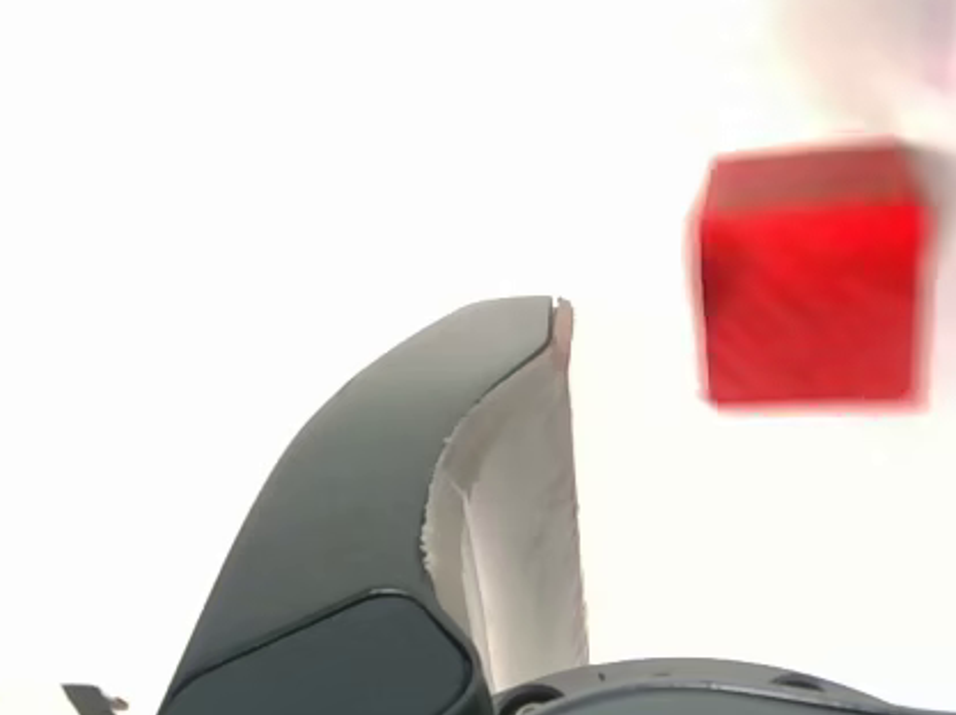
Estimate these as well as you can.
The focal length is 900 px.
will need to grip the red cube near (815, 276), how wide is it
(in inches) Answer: Probably around 1.5 inches.
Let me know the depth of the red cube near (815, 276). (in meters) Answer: Close to 0.161 meters.
